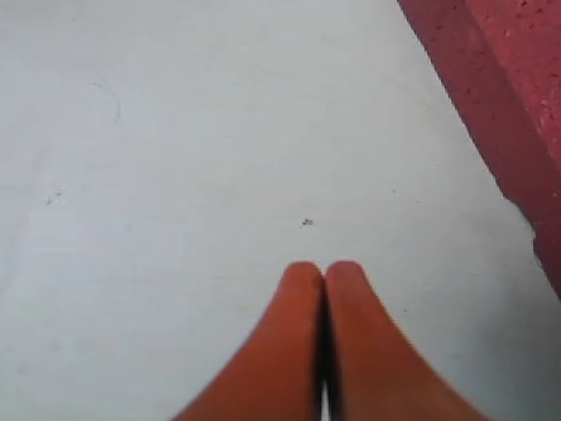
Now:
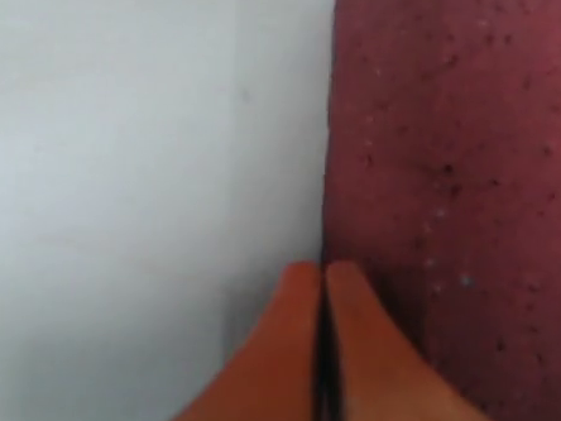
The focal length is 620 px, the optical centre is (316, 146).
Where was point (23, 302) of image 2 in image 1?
[301, 66]
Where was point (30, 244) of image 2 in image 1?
[310, 39]
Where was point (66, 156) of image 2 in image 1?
[334, 1]
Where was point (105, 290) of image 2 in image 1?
[339, 71]
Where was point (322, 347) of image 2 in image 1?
on the gripper
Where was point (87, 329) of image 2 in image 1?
[327, 88]
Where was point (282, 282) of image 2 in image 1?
on the gripper
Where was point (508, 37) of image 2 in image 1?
out of view
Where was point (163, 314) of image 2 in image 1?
[366, 93]
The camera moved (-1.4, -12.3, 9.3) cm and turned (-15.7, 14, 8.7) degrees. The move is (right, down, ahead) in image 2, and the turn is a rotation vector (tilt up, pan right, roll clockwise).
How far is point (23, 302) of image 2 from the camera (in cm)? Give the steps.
In image 1: (301, 66)
Lens distortion: small
With the camera's turn undone = (301, 66) rotated by (15.7, -14, -8.7) degrees = (110, -109)
Shift in y = -109 - 302 = -411 px
Pixels from centre = -109 - 146 = -255 px
Depth = (focal length * move down - pixels from centre * move ahead) / shift = (620 * (-12.3) - (-255) * 9.3) / (-411) = (-7626 - (-2371.5)) / (-411) = -5254.5 / (-411) = 12.8 cm
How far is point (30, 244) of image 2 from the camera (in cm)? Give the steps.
In image 1: (310, 39)
Lens distortion: small
With the camera's turn undone = (310, 39) rotated by (15.7, -14, -8.7) degrees = (114, -143)
Shift in y = -143 - 244 = -387 px
Pixels from centre = -143 - 146 = -289 px
Depth = (focal length * move down - pixels from centre * move ahead) / shift = (620 * (-12.3) - (-289) * 9.3) / (-387) = (-7626 - (-2687.7)) / (-387) = -4938.3 / (-387) = 12.8 cm
